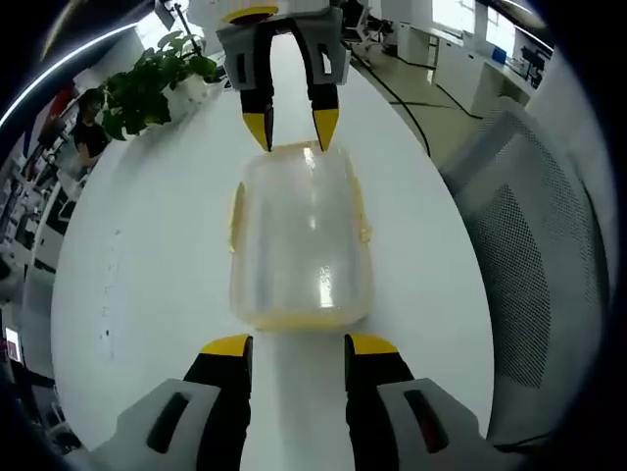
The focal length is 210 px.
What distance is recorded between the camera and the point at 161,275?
0.248 metres

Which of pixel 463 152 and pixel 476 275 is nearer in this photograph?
pixel 476 275

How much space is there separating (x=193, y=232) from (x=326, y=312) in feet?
0.703

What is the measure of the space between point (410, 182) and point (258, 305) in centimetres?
25.3

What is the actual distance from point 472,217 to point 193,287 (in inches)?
16.09

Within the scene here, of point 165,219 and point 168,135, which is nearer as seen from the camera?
point 165,219

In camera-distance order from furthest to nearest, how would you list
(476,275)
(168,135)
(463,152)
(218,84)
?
(218,84)
(168,135)
(463,152)
(476,275)

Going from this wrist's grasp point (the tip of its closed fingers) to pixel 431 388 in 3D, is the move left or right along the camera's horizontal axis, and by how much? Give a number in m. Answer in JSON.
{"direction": "right", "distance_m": 0.046}

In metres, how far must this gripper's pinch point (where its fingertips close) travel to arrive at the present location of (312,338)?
0.086

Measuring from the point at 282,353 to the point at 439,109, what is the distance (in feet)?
8.117

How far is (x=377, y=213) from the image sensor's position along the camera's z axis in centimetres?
24.4

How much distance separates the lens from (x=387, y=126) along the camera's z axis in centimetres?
31.4

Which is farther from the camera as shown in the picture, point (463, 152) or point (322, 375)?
point (463, 152)

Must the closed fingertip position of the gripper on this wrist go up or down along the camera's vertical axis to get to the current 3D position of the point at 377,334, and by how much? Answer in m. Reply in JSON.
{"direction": "down", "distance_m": 0.046}

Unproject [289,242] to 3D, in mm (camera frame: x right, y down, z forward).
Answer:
(-21, 5, 242)

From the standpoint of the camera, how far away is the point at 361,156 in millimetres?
287

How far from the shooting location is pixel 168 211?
0.298 meters

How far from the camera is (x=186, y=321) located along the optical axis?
0.705ft

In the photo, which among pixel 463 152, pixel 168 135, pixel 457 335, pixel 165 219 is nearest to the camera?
pixel 457 335

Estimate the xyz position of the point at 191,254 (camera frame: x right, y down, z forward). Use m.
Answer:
(-0.160, 0.022, 0.254)

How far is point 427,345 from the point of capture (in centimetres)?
17.1

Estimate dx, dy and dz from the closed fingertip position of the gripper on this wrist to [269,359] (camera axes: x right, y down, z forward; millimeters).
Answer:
(-37, 76, 64)

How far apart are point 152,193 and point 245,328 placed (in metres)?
0.336

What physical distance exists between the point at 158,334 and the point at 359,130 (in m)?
0.444

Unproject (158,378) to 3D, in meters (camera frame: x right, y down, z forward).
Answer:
(-0.208, 0.194, 0.181)

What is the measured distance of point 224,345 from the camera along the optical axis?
0.280ft

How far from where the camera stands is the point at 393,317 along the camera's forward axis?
191 millimetres
